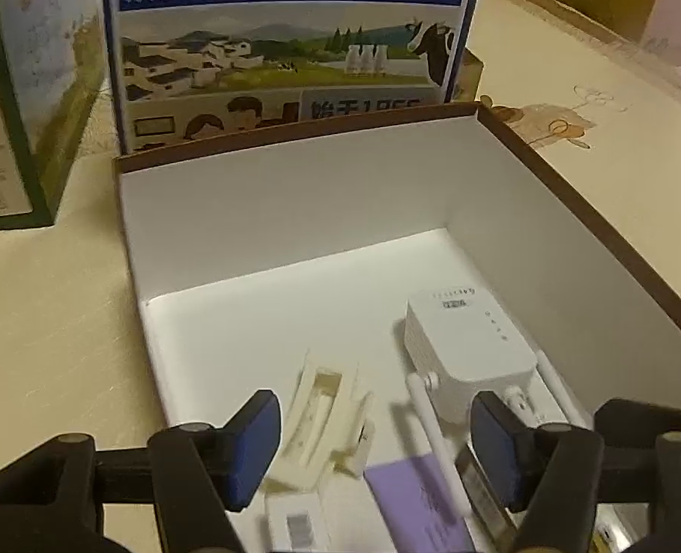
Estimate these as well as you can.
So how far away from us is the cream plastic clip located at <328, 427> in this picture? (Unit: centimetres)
about 31.4cm

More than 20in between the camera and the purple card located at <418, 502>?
nope

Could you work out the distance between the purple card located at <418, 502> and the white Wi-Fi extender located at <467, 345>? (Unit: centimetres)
about 9.2cm

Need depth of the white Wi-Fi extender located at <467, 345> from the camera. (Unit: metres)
about 0.309m

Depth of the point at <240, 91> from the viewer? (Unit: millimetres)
about 324mm

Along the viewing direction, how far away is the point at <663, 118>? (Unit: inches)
about 26.0in

